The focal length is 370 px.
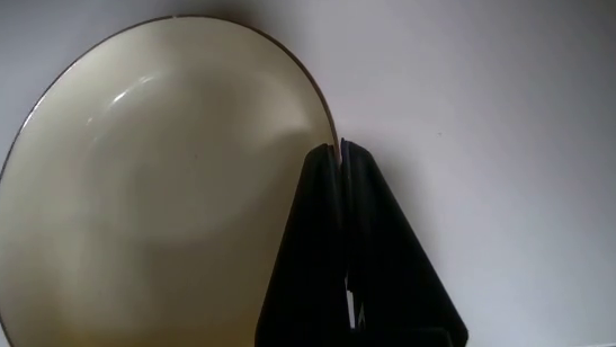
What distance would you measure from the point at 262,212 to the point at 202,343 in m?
0.06

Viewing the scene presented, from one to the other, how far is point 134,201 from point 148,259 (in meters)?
0.03

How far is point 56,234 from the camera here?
155 mm

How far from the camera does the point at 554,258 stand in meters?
0.14

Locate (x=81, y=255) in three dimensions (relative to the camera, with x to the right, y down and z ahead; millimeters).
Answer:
(-97, 35, 157)

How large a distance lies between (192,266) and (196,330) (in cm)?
2.6

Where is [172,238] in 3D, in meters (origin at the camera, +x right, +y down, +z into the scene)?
(-0.060, 0.029, 0.164)

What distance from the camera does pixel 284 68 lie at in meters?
0.14

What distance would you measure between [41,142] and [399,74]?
0.15m

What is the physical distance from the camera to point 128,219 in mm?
164

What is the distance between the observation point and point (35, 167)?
0.15 m

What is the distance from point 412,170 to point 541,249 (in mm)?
56

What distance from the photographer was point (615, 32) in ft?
0.45

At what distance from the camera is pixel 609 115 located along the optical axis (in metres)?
0.14

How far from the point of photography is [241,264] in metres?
0.16

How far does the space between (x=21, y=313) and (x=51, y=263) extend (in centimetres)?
2.0

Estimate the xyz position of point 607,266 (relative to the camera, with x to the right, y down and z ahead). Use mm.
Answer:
(111, 35, 135)

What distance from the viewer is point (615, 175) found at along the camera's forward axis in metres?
0.14
